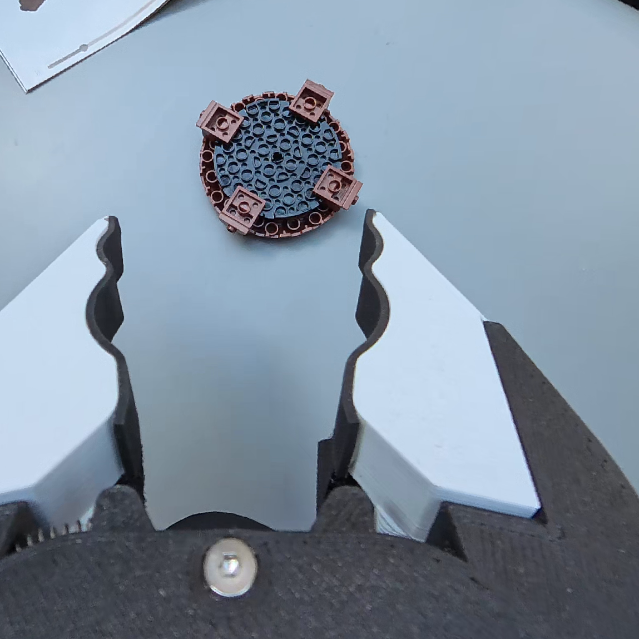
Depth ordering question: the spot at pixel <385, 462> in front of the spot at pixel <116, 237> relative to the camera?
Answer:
Yep
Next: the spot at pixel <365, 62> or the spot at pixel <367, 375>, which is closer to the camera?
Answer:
The spot at pixel <367, 375>
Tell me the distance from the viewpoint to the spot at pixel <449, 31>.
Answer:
25.4 cm
